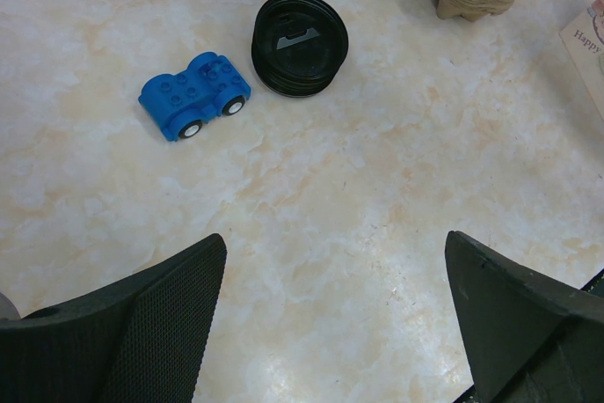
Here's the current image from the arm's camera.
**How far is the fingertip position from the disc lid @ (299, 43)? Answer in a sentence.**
The disc lid @ (299, 43) is located 28.5 centimeters from the end effector's fingertips.

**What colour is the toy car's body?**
The toy car's body is blue.

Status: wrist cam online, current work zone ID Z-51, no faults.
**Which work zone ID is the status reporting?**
Z-51

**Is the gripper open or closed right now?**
Open

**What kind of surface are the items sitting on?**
A cream and tan marble-patterned surface

